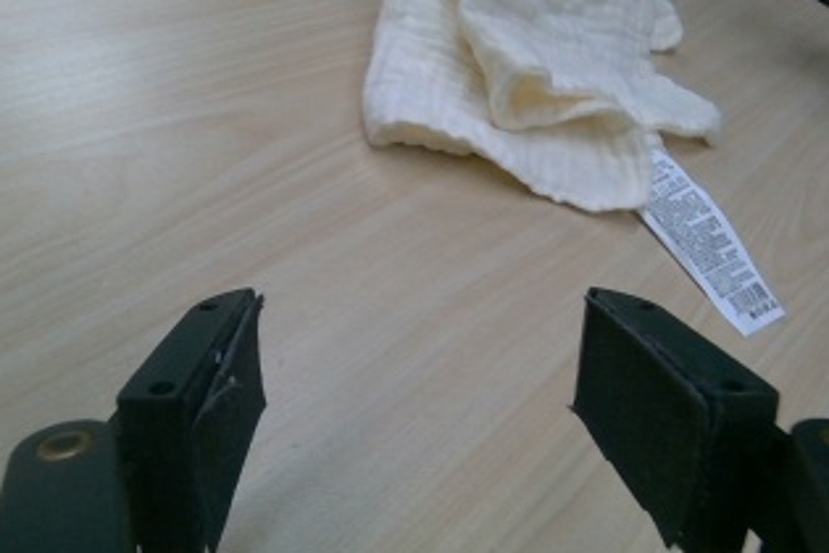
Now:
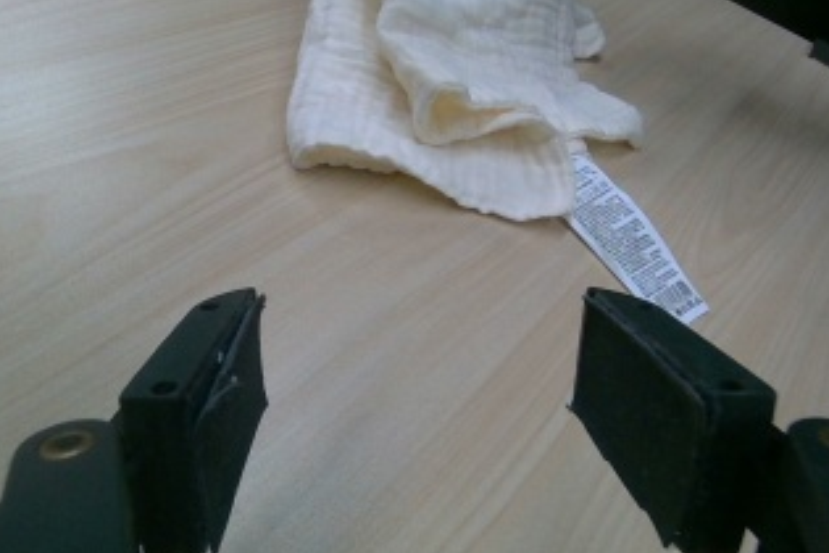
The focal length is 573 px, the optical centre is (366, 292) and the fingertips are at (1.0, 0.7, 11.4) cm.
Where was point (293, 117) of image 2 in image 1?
[370, 93]
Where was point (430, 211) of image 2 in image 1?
[503, 196]
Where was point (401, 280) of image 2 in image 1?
[474, 262]
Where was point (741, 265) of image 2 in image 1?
[820, 271]
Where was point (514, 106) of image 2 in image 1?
[594, 95]
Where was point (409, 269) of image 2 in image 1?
[482, 252]
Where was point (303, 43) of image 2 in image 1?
[381, 21]
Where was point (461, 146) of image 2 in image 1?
[537, 132]
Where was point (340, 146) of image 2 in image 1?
[419, 124]
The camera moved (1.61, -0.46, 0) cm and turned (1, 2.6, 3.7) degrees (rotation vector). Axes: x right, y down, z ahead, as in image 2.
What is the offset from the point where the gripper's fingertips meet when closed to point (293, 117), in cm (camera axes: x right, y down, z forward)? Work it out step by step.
Same point in image 1: (370, 93)
Lens distortion: small
With the camera's turn undone = (370, 93) rotated by (-1, -2.6, -3.7) degrees = (332, 105)
Shift in x = 332 - 293 = 39 px
Pixels from centre = 332 - 366 = -34 px
Depth = (focal length * move right - pixels from centre * move ahead) / shift = (573 * 1.61 - (-34) * 0) / 39 = (922.53 - 0) / 39 = 922.53 / 39 = 23.7 cm
Right of the camera = (x - centre x) * depth / focal length = (293 - 366) * 23.7 / 573 = -3.0 cm
Down from the camera = (y - centre y) * depth / focal length = (117 - 292) * 23.7 / 573 = -7.2 cm
Offset = (right, down, depth) - fingertips = (-3.0, -7.2, 23.7) - (1.0, 0.7, 11.4) = (-4.0, -7.9, 12.3) cm
Would the fingertips close on that exact spot? no
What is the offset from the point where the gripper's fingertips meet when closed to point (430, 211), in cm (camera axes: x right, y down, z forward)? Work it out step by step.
Same point in image 1: (503, 196)
Lens distortion: small
With the camera's turn undone = (503, 196) rotated by (-1, -2.6, -3.7) degrees = (469, 199)
Shift in x = 469 - 430 = 39 px
Pixels from centre = 469 - 366 = 103 px
Depth = (focal length * move right - pixels from centre * move ahead) / shift = (573 * 1.61 - 103 * 0) / 39 = (922.53 - 0) / 39 = 922.53 / 39 = 23.7 cm
Right of the camera = (x - centre x) * depth / focal length = (430 - 366) * 23.7 / 573 = 2.6 cm
Down from the camera = (y - centre y) * depth / focal length = (211 - 292) * 23.7 / 573 = -3.4 cm
Offset = (right, down, depth) - fingertips = (2.6, -3.4, 23.7) - (1.0, 0.7, 11.4) = (1.6, -4.1, 12.3) cm
Would the fingertips close on that exact spot? no
